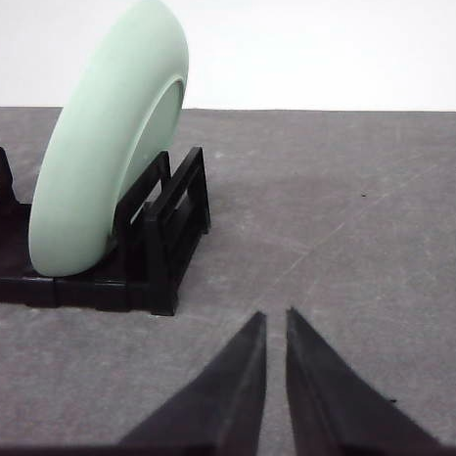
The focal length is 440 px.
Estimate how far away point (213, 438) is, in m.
0.068
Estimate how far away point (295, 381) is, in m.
0.101
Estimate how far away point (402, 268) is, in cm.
34.9
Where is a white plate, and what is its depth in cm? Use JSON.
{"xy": [117, 118], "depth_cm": 23.1}
